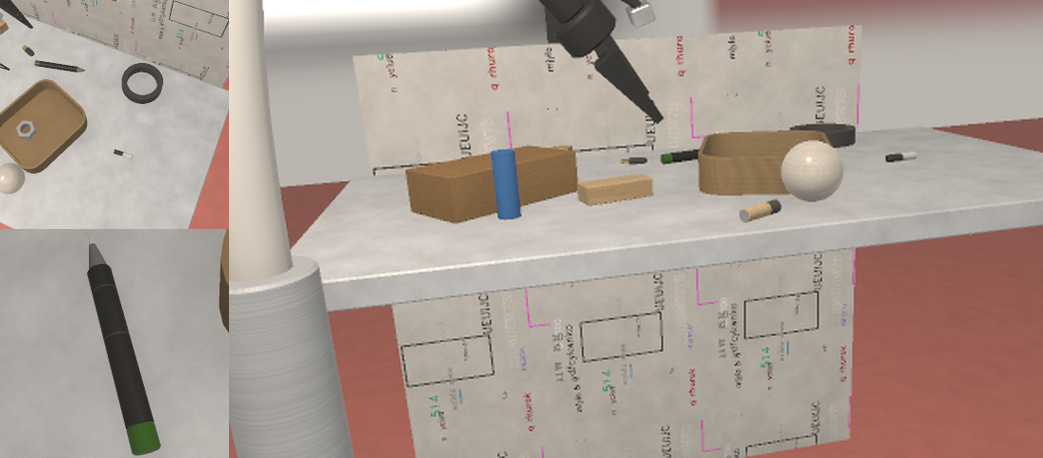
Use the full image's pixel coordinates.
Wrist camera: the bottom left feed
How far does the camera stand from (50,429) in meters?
0.211

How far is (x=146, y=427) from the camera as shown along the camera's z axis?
184mm

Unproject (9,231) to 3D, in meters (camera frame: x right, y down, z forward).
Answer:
(-0.073, -0.078, 0.274)

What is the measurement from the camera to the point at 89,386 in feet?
0.706

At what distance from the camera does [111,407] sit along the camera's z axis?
20.7 centimetres

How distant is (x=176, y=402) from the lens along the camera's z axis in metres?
0.200

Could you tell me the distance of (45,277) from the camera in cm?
25.2

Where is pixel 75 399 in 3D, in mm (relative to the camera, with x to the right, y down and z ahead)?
(-22, 32, 214)

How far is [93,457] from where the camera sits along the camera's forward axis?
0.199 meters

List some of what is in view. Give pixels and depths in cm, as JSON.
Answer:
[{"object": "marker", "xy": [121, 357], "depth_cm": 20.1}]

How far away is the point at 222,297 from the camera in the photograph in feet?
0.624
